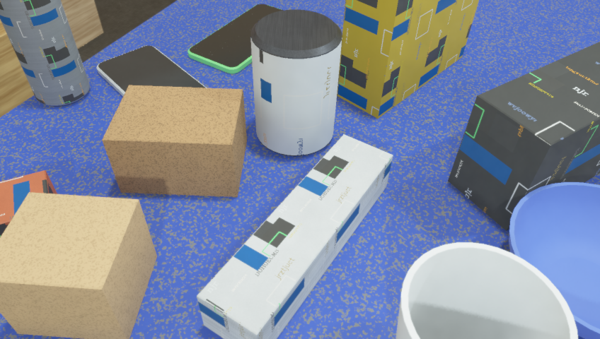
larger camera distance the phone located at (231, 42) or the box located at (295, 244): phone
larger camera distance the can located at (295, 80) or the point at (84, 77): point at (84, 77)
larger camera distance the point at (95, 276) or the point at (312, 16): point at (312, 16)
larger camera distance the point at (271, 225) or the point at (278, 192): point at (278, 192)
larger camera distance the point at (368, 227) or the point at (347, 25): point at (347, 25)
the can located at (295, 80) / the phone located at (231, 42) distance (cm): 21.9
